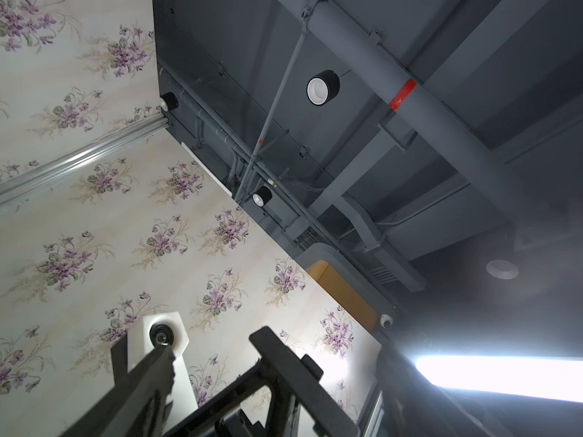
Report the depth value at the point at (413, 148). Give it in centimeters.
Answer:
approximately 213.3 cm
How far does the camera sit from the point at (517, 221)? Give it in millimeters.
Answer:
approximately 1477 mm
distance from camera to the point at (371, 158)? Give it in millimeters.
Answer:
approximately 2077 mm
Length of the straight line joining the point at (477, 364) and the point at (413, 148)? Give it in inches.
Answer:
approximately 73.7 in
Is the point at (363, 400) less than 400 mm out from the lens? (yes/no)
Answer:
no
